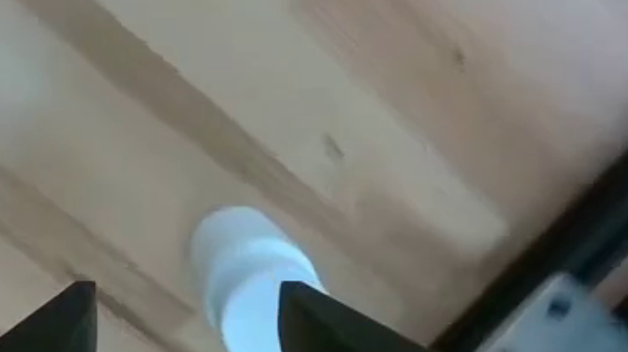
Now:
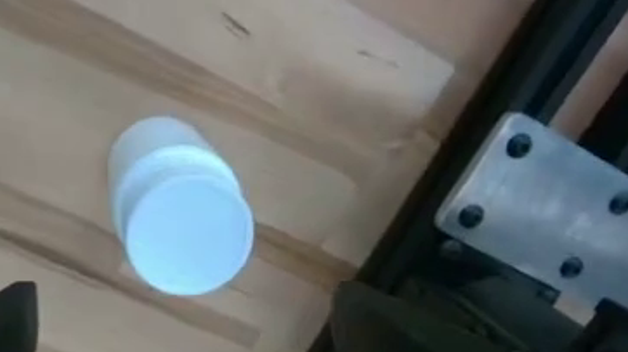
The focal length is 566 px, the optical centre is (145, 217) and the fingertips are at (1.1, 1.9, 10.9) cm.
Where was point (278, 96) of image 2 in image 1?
[353, 212]
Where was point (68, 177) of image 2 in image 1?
[153, 240]
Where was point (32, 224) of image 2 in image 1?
[107, 275]
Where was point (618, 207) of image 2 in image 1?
out of view
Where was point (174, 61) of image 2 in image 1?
[271, 162]
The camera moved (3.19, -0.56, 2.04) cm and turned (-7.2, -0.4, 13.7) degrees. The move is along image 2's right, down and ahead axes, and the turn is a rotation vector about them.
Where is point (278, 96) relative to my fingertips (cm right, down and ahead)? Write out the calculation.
In image 1: (353, 212)
Lens distortion: small
Without the rotation = (353, 212) rotated by (7.2, 0.4, -13.7) degrees = (345, 90)
Shift in x = 345 − 278 = 67 px
Pixels from centre = 345 − 145 = 200 px
Depth = (focal length × move right − pixels from centre × move ahead) / shift = (566 × 3.19 − 200 × 2.04) / 67 = (1805.54 − 408) / 67 = 1397.54 / 67 = 20.9 cm
Right of the camera = (x − centre x) × depth / focal length = (278 − 145) × 20.9 / 566 = 4.9 cm
Down from the camera = (y − centre y) × depth / focal length = (96 − 217) × 20.9 / 566 = -4.5 cm
Offset = (right, down, depth) − fingertips = (4.9, -4.5, 20.9) − (1.1, 1.9, 10.9) = (3.8, -6.4, 10.0) cm
Between the fingers? no
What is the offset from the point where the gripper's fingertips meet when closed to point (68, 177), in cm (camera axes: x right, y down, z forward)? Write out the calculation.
In image 1: (153, 240)
Lens distortion: small
Without the rotation = (153, 240) rotated by (7.2, 0.4, -13.7) degrees = (154, 166)
Shift in x = 154 − 68 = 86 px
Pixels from centre = 154 − 145 = 9 px
Depth = (focal length × move right − pixels from centre × move ahead) / shift = (566 × 3.19 − 9 × 2.04) / 86 = (1805.54 − 18.36) / 86 = 1787.18 / 86 = 20.8 cm
Right of the camera = (x − centre x) × depth / focal length = (68 − 145) × 20.8 / 566 = -2.8 cm
Down from the camera = (y − centre y) × depth / focal length = (177 − 217) × 20.8 / 566 = -1.5 cm
Offset = (right, down, depth) − fingertips = (-2.8, -1.5, 20.8) − (1.1, 1.9, 10.9) = (-3.9, -3.4, 9.9) cm
Between the fingers? no
